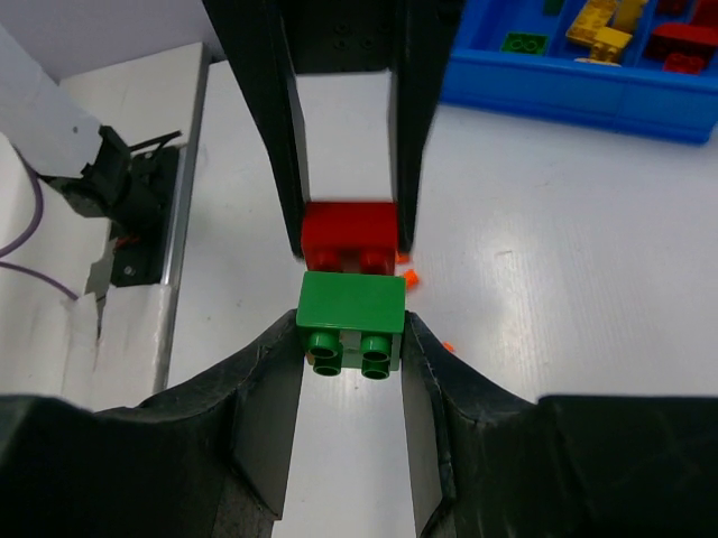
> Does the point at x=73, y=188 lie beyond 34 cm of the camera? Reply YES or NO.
YES.
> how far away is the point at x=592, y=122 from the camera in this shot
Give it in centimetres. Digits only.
46.0
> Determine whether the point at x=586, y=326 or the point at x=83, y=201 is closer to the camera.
point at x=586, y=326
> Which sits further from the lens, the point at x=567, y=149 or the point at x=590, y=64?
point at x=567, y=149
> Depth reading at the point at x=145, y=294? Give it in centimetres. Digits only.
53.4
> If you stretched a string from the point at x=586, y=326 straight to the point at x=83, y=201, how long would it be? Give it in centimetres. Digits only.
53.0
